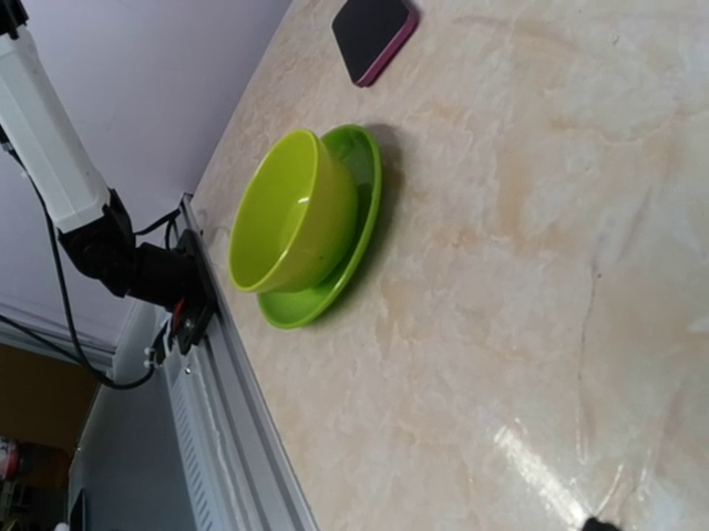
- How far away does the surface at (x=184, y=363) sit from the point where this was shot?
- 55.9 centimetres
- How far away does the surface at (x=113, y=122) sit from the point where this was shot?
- 71.7 centimetres
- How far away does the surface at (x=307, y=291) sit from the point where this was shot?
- 38.1 centimetres
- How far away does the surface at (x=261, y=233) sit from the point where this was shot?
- 41.2 centimetres
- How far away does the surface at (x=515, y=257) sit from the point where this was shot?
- 25.1 centimetres
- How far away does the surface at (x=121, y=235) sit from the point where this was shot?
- 54.2 centimetres
